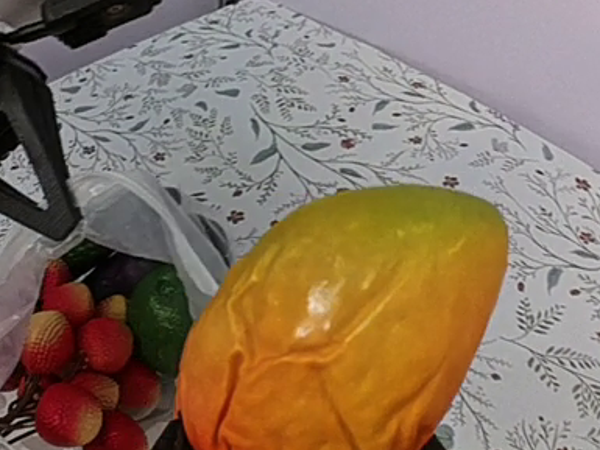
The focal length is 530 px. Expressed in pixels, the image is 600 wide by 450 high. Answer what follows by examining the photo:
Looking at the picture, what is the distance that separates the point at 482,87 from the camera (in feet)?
1.98

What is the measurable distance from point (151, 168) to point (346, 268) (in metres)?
0.50

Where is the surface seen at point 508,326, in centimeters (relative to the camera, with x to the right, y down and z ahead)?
(16.6, 8.3, 39.9)

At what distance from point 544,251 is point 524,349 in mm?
106

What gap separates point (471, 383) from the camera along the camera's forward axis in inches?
14.51

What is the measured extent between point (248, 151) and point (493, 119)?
28.2cm

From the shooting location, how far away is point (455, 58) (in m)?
0.61

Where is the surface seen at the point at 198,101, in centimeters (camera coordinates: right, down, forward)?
(-12.2, -14.7, 62.0)

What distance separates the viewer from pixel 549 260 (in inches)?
17.26

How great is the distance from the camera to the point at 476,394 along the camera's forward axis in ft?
1.19

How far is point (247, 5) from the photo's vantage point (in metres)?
0.81

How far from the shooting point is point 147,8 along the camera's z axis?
235 mm

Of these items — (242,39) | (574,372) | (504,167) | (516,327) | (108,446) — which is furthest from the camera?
(242,39)

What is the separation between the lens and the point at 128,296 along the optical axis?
34.9 centimetres

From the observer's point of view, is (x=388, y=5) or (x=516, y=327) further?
(x=388, y=5)

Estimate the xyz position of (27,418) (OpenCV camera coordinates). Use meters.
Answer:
(-0.166, 0.123, 0.286)

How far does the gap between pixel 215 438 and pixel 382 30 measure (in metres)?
0.67

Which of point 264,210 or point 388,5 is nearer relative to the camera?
point 264,210

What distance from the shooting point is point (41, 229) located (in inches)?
8.63

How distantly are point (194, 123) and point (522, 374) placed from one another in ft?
1.41

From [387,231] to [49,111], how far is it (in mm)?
212

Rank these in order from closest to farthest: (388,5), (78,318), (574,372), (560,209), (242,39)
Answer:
(78,318) < (574,372) < (560,209) < (388,5) < (242,39)

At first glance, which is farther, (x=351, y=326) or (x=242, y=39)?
(x=242, y=39)
